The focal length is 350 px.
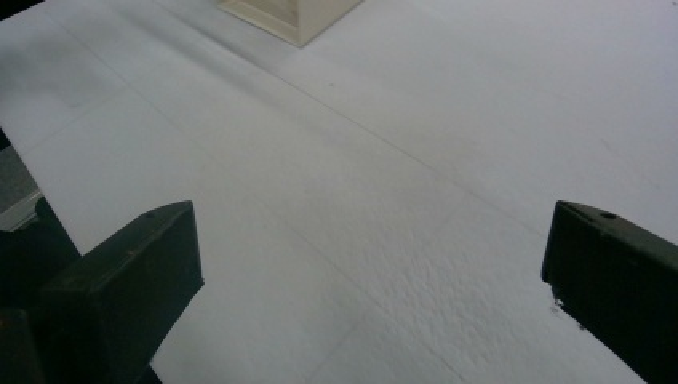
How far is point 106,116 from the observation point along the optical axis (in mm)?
306

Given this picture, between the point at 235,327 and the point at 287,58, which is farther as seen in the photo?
the point at 287,58

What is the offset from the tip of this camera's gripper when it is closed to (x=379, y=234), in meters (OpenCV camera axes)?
(0.017, 0.020, 0.101)

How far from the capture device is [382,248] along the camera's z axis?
0.684 feet

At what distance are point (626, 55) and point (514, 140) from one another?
127 mm

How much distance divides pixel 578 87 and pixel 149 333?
30.5 cm

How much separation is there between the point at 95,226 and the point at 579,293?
0.282 m

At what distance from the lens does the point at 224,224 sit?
23.2 cm

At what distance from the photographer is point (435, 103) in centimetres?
26.5

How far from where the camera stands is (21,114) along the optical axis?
0.321m

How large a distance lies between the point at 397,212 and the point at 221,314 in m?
0.122

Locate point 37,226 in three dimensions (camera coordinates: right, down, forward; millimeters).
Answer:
(-238, 28, 273)

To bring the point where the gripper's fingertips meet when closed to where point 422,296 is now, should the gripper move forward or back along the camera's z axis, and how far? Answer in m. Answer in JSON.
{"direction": "forward", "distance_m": 0.079}

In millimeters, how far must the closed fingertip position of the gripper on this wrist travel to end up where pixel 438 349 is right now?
106

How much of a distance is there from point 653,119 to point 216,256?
0.304 metres

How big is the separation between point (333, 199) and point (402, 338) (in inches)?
3.73

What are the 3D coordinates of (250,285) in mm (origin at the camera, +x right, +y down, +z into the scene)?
(-53, 56, 207)

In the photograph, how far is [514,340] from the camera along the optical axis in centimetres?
17.4

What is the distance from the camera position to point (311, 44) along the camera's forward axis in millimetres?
323

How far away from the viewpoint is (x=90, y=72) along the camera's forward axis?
34.3 cm

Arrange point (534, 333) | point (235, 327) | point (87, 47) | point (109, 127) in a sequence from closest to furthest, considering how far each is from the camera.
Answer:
point (534, 333), point (235, 327), point (109, 127), point (87, 47)

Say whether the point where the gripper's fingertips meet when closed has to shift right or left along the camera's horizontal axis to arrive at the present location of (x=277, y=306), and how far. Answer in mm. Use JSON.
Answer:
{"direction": "left", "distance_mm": 44}

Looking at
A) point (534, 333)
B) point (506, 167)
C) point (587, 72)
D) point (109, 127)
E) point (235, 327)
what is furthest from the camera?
point (109, 127)

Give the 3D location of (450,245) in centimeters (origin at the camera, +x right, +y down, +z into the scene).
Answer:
(6.6, 3.2, 20.4)

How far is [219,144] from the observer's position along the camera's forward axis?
0.888 ft

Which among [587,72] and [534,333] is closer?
[534,333]
